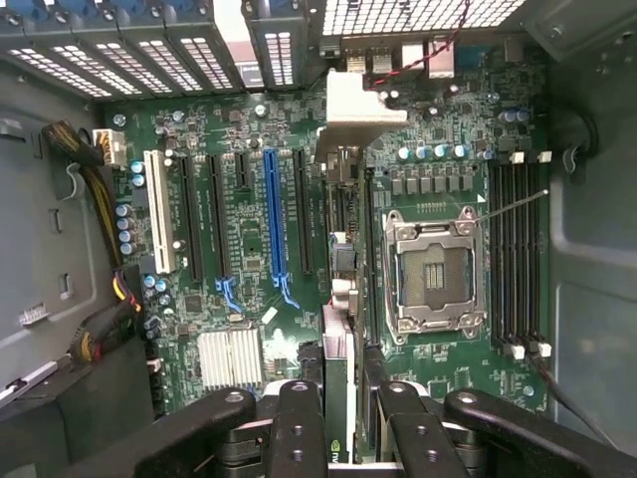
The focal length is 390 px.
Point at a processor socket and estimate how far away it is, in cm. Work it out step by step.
Position in the image: (435, 269)
Opposite edges: (430, 221), (436, 330)
Size in the image = √((436 − 430)² + (330 − 221)²) = 109 px
Physical size ≈ 8.4 cm
Depth = focal length × physical size / size in the image = 390 × 8.4 / 109 = 30.1 cm
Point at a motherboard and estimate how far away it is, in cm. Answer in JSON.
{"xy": [249, 229], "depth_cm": 28.8}
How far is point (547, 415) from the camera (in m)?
0.310
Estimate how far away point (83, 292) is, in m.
0.249
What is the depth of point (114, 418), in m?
0.226
